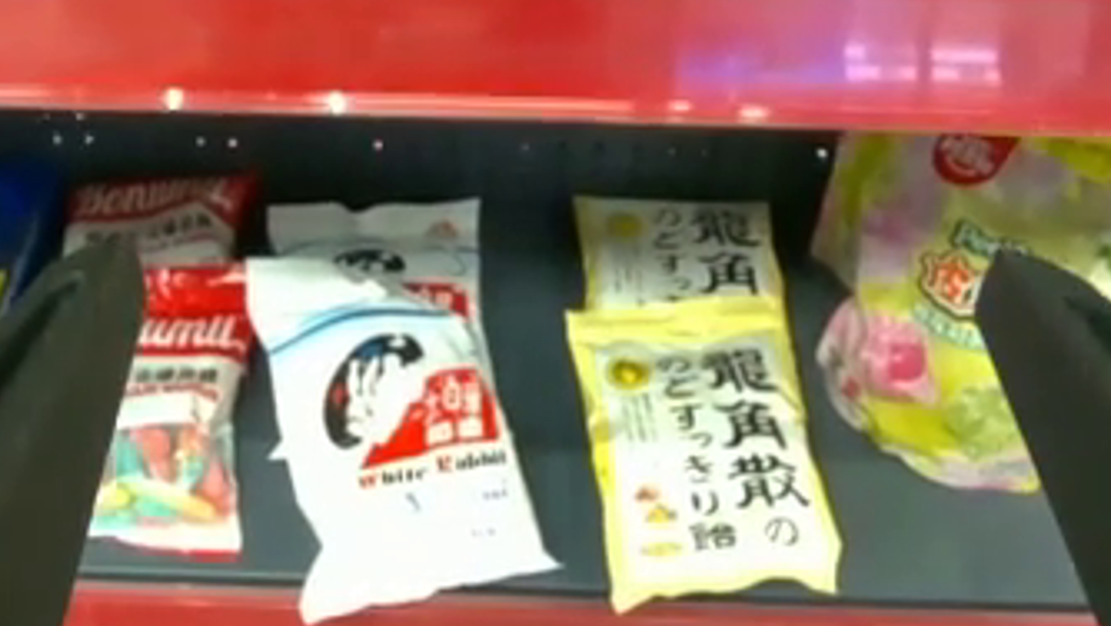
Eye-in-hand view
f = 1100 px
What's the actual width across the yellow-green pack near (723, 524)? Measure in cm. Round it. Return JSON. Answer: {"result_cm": 10}
